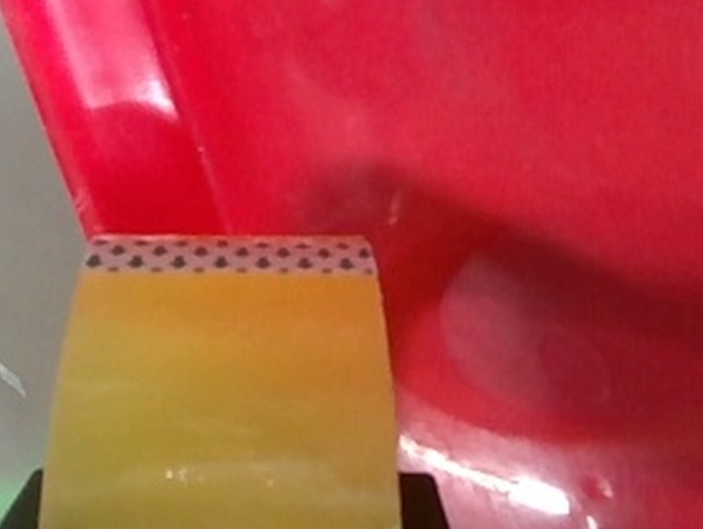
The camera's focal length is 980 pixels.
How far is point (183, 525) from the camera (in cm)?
13.0
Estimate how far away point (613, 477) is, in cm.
18.9
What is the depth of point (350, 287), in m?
0.159
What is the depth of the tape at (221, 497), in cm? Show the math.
Real span ≈ 4.8 cm
Opposite edges: (41, 506), (398, 506)
Span in the image = 398 - 41 = 357 px
Depth = focal length * real span / span in the image = 980 * 4.8 / 357 = 13.2 cm
